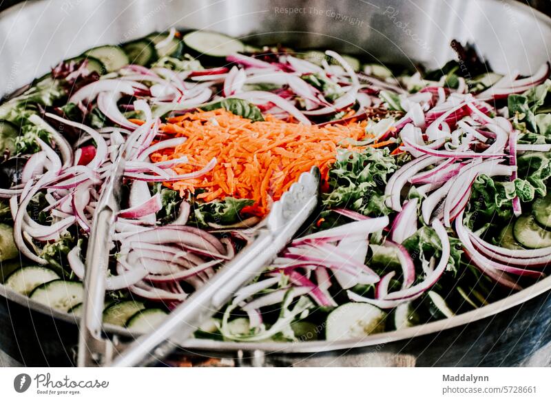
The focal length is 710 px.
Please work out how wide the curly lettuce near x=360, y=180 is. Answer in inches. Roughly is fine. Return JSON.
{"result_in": 2}
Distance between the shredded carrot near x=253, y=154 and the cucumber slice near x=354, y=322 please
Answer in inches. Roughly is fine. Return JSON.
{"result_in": 5}
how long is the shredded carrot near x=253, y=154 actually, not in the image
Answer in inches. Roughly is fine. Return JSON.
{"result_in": 7}
